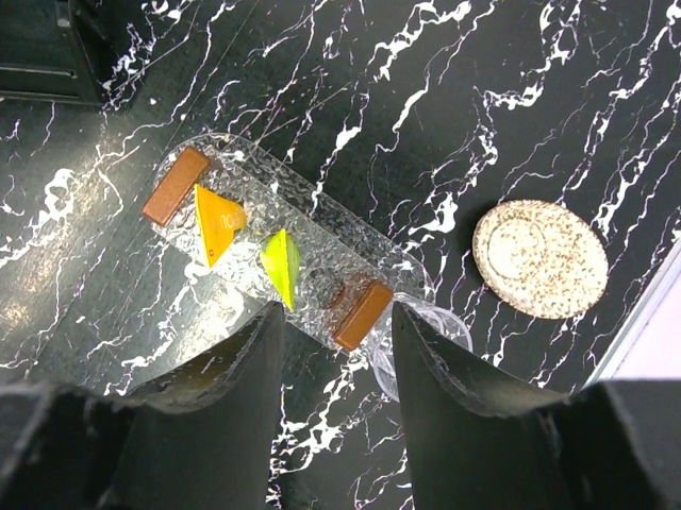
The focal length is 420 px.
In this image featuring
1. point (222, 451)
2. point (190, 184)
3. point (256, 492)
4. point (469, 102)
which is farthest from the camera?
point (469, 102)

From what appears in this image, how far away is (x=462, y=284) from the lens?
1.418ft

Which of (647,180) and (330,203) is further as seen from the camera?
(647,180)

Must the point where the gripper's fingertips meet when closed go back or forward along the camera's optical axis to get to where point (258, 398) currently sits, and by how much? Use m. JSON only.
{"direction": "back", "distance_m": 0.050}

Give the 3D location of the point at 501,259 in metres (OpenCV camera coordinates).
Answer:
(0.162, 0.000, 0.430)

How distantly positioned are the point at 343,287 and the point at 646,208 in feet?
1.211

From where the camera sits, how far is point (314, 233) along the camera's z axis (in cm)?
32.2

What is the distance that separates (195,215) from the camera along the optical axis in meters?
0.304

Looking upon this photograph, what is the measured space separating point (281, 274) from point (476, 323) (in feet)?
0.907

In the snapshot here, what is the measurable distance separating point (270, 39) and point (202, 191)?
0.211m

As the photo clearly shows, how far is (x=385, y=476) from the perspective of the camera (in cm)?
45.1

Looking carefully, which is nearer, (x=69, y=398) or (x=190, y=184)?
(x=69, y=398)

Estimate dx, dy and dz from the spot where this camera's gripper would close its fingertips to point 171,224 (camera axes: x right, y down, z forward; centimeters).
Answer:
(-12.2, -4.4, 14.8)

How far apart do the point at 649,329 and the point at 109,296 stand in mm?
589

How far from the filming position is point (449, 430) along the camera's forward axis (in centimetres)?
7.1

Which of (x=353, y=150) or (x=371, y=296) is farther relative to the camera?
(x=353, y=150)

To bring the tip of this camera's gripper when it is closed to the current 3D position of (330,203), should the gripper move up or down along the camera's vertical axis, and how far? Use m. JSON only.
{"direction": "up", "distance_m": 0.072}

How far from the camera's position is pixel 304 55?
370mm

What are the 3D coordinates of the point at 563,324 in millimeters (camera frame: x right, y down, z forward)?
(244, 73, 462)

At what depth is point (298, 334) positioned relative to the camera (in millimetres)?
409

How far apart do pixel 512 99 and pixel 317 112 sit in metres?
0.196

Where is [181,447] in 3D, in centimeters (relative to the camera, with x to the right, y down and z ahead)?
(-2.1, 2.4, 5.3)

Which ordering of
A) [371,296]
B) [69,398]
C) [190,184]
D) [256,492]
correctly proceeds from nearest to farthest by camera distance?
[69,398] < [256,492] < [190,184] < [371,296]

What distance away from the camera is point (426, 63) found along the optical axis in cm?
39.1

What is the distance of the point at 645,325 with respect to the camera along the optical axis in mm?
488

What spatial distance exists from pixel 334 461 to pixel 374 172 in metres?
0.301

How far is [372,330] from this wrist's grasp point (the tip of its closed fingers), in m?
0.196
